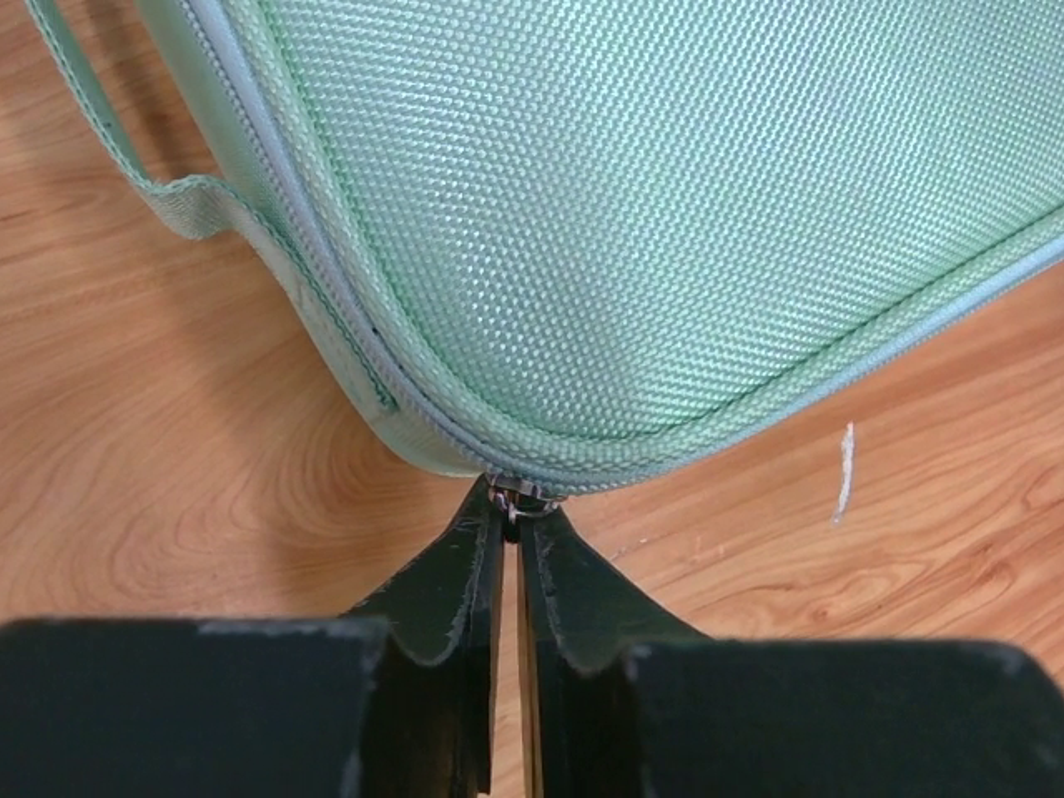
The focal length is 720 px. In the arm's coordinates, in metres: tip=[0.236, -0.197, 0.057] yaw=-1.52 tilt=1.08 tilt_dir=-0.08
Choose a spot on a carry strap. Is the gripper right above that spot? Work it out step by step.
Carry strap: at (198, 206)
Going straight down, the gripper lands at: (511, 491)
Error right in the image ~ -0.072 m
Error up in the image ~ 0.069 m
Image right, in the arm's axes = (cos(yaw), sin(yaw)) = (cos(-1.52), sin(-1.52)) = (0.051, -0.999)
Image up, in the arm's axes = (-sin(yaw), cos(yaw)) = (0.999, 0.051)
Move = error right * image right + error up * image up = -0.072 * (0.051, -0.999) + 0.069 * (0.999, 0.051) = (0.065, 0.075) m
Goal = tip + move = (0.236, -0.197) + (0.065, 0.075) = (0.301, -0.122) m
Distance to move = sqrt(0.065**2 + 0.075**2) = 0.099 m
Lined up (within 0.02 m)? 0.099 >= 0.02, so no
